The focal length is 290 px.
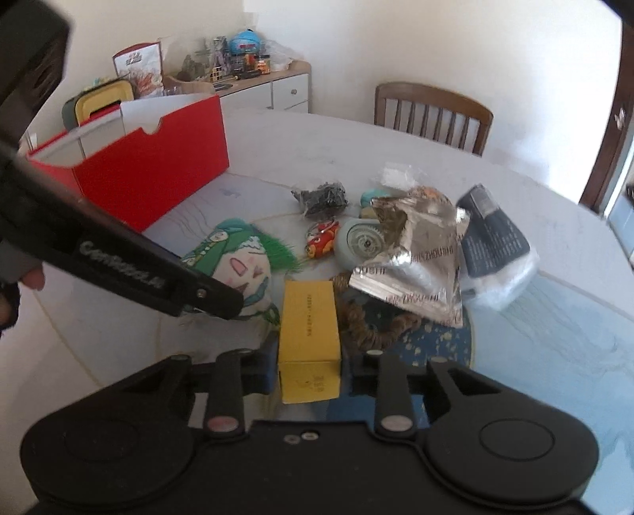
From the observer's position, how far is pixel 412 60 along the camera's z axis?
0.880m

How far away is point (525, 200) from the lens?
0.357m

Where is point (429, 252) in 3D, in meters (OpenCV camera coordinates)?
(0.087, -0.014, 0.202)

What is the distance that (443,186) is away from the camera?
36.3 centimetres

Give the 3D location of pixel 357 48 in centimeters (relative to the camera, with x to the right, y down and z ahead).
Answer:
(19.2, -90.0, 93.6)

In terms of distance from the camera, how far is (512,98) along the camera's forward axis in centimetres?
77.9

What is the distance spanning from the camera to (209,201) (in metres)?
0.330

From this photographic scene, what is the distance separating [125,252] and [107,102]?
30.88 inches

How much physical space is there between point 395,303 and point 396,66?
113.3 cm

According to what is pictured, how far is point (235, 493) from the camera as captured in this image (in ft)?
0.124

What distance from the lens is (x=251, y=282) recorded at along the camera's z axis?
0.180m

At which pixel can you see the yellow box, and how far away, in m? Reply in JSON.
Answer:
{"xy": [309, 337], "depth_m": 0.134}

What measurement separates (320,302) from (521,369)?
170 millimetres

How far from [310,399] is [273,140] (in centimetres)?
44.3

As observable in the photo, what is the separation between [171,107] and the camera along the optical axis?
1.196ft

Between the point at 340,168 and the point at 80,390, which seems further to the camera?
the point at 340,168

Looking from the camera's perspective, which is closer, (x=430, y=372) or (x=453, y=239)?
(x=430, y=372)

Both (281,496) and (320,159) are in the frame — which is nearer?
(281,496)
